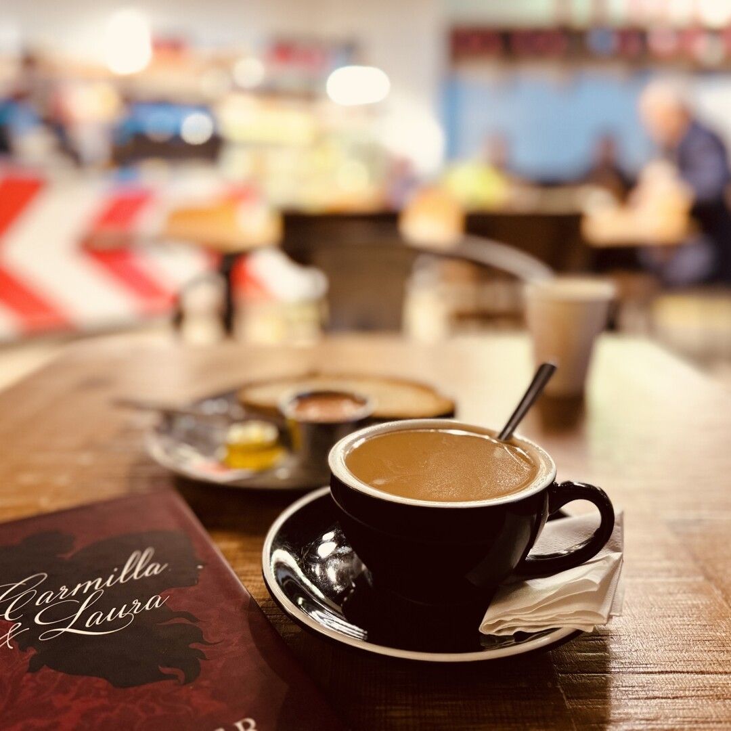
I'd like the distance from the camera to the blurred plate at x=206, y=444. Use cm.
approx. 73.9 centimeters
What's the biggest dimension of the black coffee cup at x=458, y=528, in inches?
approx. 4.7 inches
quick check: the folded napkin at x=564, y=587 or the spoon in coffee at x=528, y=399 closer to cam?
the folded napkin
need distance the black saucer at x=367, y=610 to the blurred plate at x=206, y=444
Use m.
approx. 0.267 meters
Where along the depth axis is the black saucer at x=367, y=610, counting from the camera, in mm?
approx. 502 millimeters
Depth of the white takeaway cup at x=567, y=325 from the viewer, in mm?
approx. 858 millimeters
